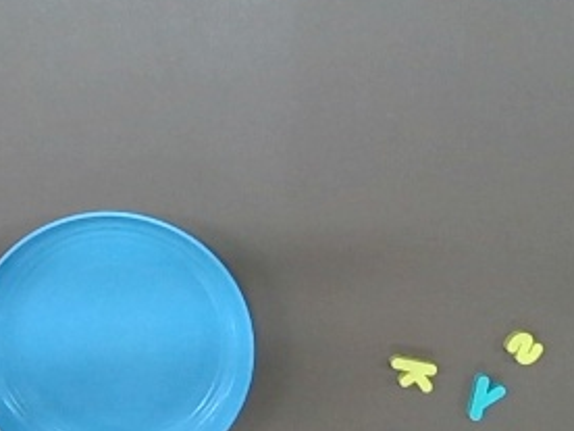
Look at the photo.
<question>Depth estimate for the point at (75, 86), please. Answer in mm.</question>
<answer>Approximately 534 mm.</answer>
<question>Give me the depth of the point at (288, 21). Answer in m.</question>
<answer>Approximately 0.551 m.</answer>
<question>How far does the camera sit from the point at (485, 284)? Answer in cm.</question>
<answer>Approximately 60.2 cm.</answer>
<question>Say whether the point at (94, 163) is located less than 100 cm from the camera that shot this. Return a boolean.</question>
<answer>True</answer>
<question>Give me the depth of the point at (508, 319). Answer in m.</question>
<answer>Approximately 0.609 m.</answer>
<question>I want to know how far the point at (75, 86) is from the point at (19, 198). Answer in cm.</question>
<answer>Approximately 8.7 cm.</answer>
